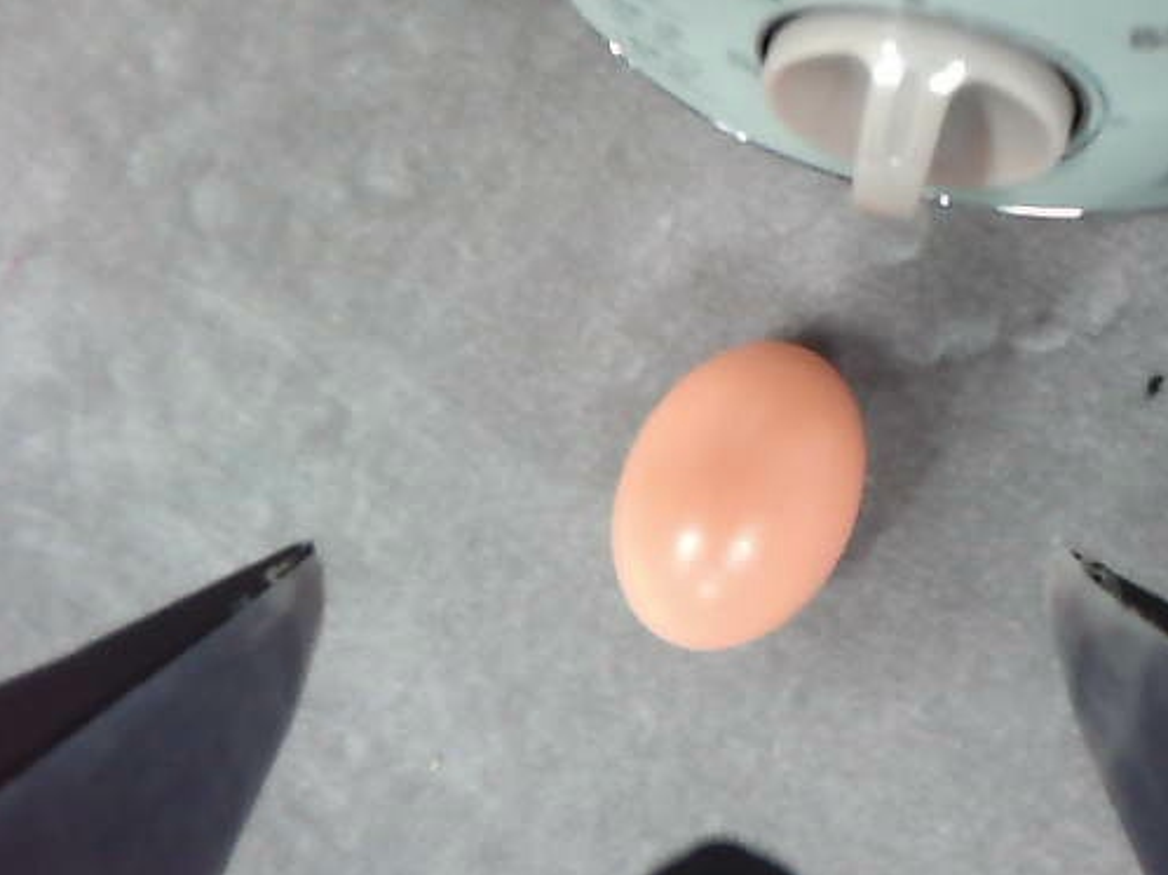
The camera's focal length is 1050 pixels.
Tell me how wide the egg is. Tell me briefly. Close to 0.043 m.
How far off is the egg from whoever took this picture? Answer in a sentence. I'd say 0.181 m.
